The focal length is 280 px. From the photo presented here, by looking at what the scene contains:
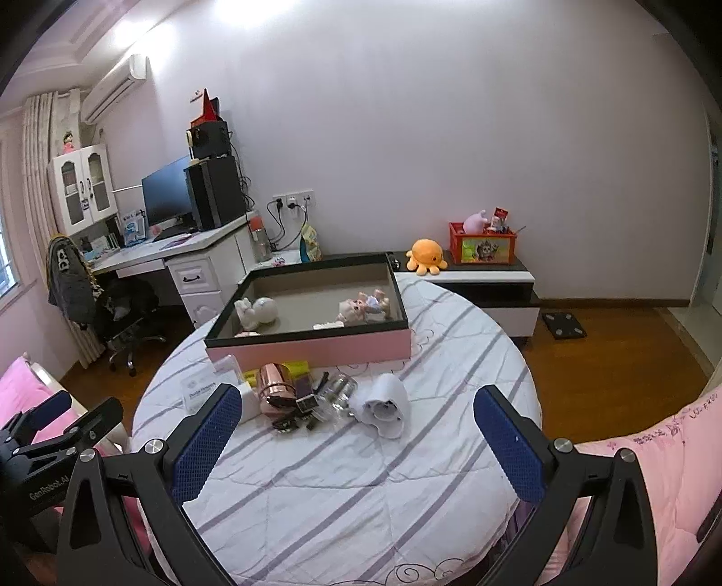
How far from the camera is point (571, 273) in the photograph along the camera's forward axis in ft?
4.563

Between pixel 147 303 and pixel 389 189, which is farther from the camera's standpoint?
pixel 147 303

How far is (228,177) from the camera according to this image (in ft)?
4.110

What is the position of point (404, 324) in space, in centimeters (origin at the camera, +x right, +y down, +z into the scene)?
(5.8, 1.8, 33.1)

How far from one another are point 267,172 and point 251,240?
0.401 metres

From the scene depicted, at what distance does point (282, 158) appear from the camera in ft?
4.394

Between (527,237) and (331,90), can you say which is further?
(527,237)

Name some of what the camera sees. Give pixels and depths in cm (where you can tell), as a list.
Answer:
- rose-gold cylinder [275, 382]: 29.2 cm
- white plug adapter [383, 403]
- red crate [480, 244]: 122.0 cm
- orange plush [427, 257]: 122.4 cm

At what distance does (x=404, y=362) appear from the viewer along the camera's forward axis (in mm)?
349

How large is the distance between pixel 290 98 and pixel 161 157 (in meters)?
1.049

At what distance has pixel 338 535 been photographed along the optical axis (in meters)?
0.172

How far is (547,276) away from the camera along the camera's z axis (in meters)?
1.440

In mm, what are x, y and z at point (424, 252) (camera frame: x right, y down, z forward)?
(311, -260, 1219)

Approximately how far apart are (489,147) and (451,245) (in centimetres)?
59.5

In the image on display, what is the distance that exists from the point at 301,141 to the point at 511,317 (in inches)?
55.40

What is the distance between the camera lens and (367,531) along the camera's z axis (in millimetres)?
173

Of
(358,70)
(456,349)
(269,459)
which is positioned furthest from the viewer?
(358,70)

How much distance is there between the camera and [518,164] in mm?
1157
